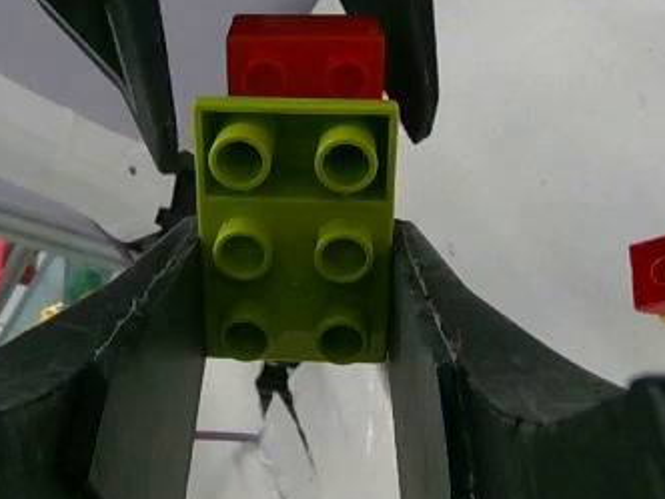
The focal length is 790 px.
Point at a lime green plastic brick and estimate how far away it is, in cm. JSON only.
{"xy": [293, 169], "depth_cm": 13.5}
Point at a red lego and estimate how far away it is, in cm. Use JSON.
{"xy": [283, 57], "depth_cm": 14.4}
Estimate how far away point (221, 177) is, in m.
0.129
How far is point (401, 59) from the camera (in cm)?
16.8
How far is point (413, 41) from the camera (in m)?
0.163
